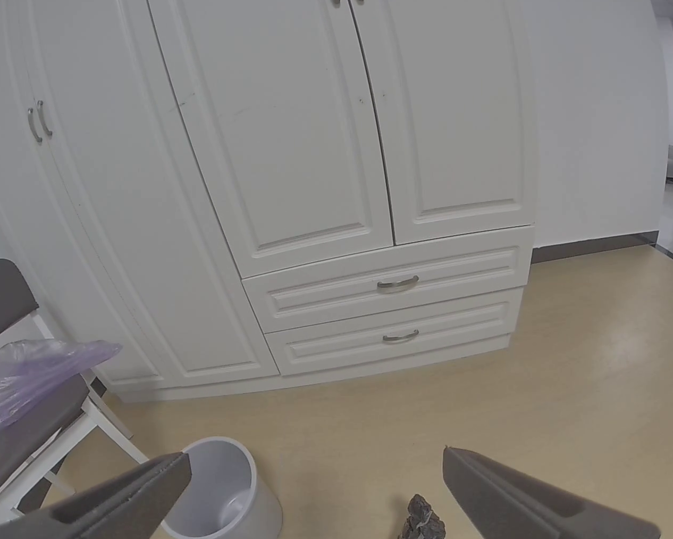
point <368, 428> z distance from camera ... 704 mm.
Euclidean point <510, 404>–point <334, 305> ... 594 mm.
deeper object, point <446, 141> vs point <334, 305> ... Point <334, 305>.
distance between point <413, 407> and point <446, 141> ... 705 mm.
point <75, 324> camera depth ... 713 mm.
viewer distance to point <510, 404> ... 674 mm.
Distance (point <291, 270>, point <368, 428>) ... 494 mm.
